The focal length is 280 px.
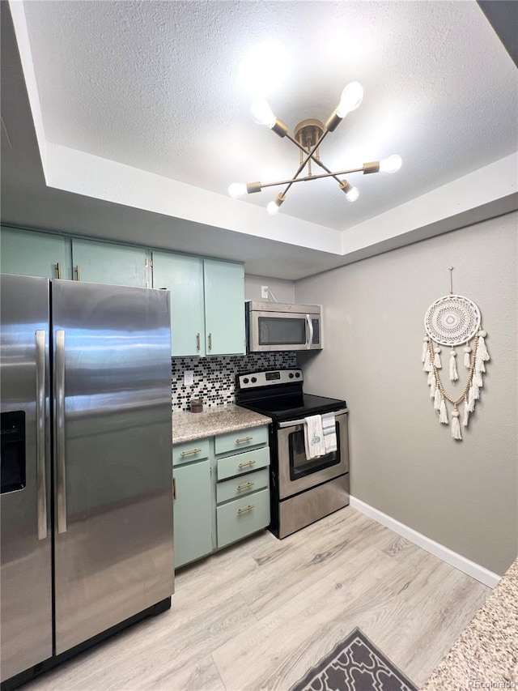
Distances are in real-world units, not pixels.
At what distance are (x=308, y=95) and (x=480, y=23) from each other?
543 millimetres

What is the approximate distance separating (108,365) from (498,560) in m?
2.50

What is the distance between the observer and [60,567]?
1.24 m

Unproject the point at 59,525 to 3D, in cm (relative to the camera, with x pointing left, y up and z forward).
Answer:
(89, -80, 123)

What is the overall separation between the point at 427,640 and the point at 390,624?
168mm

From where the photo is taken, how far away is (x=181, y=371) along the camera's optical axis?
2.40 metres

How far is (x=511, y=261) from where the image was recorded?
161 cm

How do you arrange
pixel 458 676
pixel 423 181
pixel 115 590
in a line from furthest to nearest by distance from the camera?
pixel 423 181 > pixel 115 590 > pixel 458 676

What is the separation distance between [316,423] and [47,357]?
1846mm

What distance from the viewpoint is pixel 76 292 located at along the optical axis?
129cm

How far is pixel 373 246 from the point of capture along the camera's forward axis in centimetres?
213

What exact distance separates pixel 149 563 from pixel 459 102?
258 cm

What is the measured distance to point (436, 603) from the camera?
5.17 feet

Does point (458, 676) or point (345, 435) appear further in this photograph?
point (345, 435)

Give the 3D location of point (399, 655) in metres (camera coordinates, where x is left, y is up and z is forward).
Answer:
(-0.67, -1.48, 1.32)

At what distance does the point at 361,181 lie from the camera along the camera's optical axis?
1.63 meters

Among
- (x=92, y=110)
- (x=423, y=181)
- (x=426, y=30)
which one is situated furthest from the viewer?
(x=423, y=181)

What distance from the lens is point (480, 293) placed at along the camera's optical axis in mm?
1722

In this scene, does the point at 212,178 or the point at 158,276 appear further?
the point at 158,276

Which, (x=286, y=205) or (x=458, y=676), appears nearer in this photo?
(x=458, y=676)

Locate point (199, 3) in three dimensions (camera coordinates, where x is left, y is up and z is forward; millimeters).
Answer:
(173, 991, 802)

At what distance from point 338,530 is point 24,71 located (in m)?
2.98

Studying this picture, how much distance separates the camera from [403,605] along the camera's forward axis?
1.57m
